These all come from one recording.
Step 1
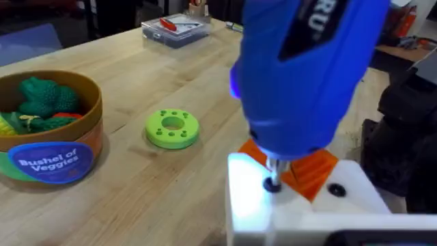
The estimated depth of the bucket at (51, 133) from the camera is 25 centimeters.
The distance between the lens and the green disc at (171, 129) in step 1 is 42 centimeters.
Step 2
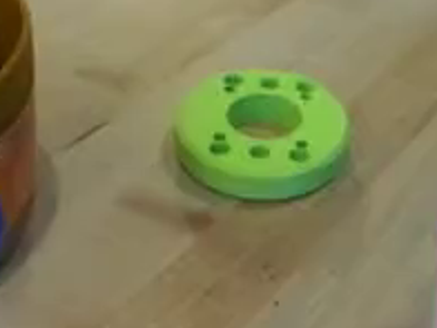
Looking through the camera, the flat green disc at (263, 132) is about 43 centimeters away.
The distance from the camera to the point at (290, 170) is 39 centimeters.
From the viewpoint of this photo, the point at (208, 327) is 34 centimeters away.
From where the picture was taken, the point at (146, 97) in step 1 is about 49 centimeters away.
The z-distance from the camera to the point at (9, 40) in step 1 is 121 centimeters.
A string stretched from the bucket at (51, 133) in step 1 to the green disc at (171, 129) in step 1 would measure 20 centimeters.
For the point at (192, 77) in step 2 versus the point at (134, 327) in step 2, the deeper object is the point at (192, 77) in step 2.
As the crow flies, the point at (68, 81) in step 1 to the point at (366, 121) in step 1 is 56 centimeters.
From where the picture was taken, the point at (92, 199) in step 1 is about 30 centimeters away.
